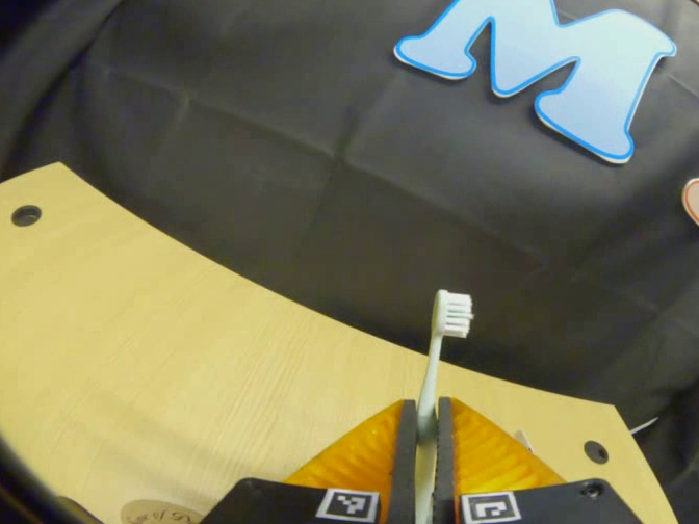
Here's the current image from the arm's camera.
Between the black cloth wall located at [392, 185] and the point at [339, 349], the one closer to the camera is the point at [339, 349].
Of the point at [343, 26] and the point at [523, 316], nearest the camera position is the point at [343, 26].
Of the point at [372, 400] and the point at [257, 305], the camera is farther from the point at [257, 305].
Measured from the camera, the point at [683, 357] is 41.7 cm away.
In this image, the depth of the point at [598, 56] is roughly 31.1 cm.
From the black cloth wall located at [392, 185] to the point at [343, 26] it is 32.2 cm.
